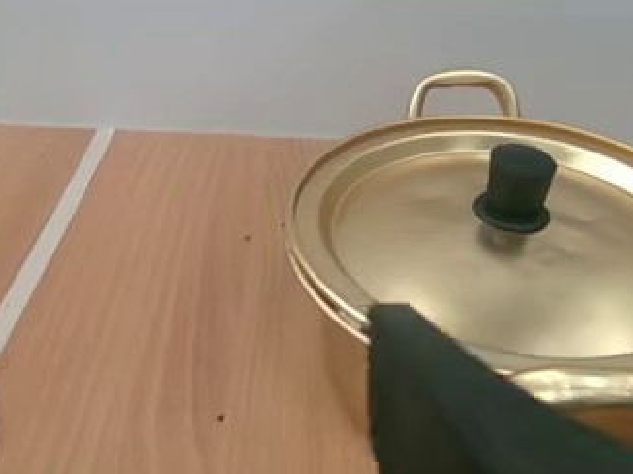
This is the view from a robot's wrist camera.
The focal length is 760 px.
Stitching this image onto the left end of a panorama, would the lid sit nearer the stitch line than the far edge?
yes

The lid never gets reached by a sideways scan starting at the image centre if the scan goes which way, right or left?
left

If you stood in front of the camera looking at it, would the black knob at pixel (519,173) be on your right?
no

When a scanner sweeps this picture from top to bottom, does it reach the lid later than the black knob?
yes

